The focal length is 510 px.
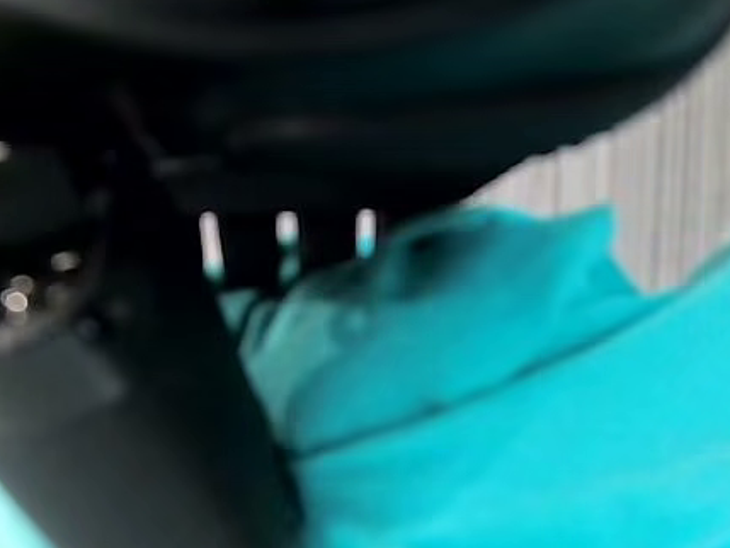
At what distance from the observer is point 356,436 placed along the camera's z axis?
0.09 m

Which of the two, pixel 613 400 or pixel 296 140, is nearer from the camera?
pixel 296 140

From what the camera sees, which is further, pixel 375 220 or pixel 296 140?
pixel 375 220

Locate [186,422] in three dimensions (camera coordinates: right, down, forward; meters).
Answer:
(-0.022, 0.019, 0.061)

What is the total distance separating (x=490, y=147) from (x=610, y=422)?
5.5cm

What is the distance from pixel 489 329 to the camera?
9.2 centimetres

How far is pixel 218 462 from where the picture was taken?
65 mm

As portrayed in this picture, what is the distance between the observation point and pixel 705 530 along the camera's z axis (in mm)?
93

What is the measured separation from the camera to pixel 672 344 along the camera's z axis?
9.7cm

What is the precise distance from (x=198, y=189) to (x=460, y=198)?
0.04 m

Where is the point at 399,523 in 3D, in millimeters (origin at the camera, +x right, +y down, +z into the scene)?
(6, 43, 86)

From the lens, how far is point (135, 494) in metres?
0.06

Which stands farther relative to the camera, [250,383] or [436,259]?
[436,259]

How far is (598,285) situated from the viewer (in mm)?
100

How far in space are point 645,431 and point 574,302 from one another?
0.03 meters

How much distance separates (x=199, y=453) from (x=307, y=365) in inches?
1.13

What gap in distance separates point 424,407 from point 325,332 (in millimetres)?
22

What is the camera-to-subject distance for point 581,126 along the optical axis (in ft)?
0.22

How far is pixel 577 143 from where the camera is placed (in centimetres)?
7.0

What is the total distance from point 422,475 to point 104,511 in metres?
0.05

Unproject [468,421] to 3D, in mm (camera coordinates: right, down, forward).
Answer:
(18, 25, 87)
